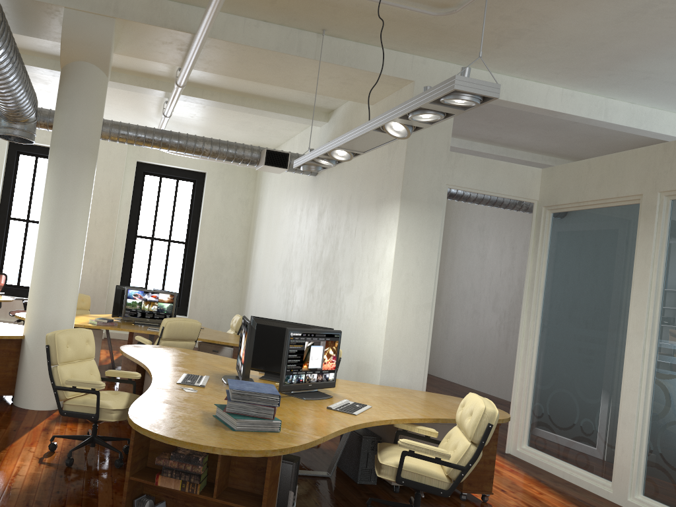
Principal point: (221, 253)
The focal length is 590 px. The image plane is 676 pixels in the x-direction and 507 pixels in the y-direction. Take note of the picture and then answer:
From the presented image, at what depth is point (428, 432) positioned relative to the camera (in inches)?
176

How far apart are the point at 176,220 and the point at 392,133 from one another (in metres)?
17.0

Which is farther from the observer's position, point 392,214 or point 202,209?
point 202,209

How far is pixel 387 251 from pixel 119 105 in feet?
19.2

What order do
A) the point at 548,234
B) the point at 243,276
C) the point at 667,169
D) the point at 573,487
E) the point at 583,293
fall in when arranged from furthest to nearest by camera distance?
1. the point at 243,276
2. the point at 548,234
3. the point at 583,293
4. the point at 573,487
5. the point at 667,169

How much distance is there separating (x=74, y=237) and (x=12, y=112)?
7.27ft

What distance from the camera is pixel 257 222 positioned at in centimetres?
1289

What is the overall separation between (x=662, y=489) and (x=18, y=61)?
7296mm

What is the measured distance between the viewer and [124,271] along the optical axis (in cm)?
1304

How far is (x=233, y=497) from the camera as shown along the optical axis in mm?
3355

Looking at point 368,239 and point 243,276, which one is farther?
point 243,276

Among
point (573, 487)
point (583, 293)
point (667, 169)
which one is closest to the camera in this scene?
point (667, 169)

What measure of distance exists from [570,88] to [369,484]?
211 inches

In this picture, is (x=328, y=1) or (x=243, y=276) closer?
(x=328, y=1)

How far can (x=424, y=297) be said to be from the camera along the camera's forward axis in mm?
6693

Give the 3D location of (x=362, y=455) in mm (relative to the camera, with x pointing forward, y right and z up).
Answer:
(5087, 1226, -1758)

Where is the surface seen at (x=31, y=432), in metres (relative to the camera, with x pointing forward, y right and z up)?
(5.33, -1.73, -1.63)

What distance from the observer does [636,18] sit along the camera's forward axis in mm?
5325

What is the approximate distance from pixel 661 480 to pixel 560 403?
4.22ft

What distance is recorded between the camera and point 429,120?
4059mm

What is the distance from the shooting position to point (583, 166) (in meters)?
6.41

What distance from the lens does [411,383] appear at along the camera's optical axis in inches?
262

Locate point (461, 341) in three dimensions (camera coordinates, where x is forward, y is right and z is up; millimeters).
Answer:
(12837, 5264, -1932)
